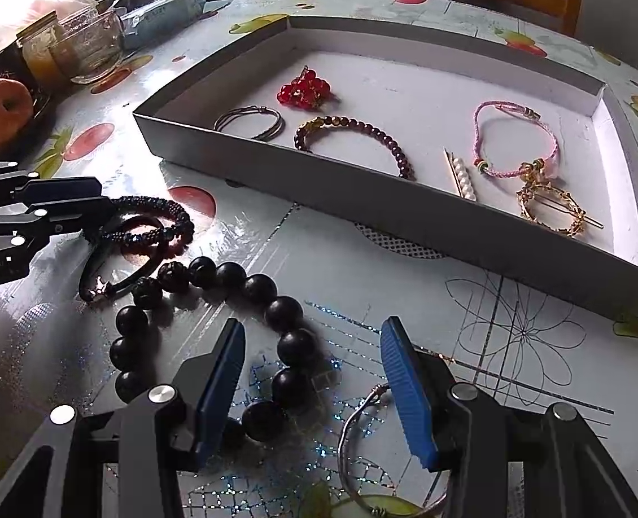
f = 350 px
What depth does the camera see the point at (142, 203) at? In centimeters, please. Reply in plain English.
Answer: The photo places the point at (142, 203) at a depth of 18.3 cm.
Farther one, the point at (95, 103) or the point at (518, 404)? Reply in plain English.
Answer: Of the pair the point at (95, 103) and the point at (518, 404), the one farther out is the point at (95, 103).
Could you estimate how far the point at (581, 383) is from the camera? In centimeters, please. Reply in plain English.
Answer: The camera sees the point at (581, 383) at a depth of 10.6 cm.
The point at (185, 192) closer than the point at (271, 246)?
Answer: Nope
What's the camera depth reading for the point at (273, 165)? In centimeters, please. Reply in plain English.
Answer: The distance from the camera to the point at (273, 165) comes out to 15.7 cm.
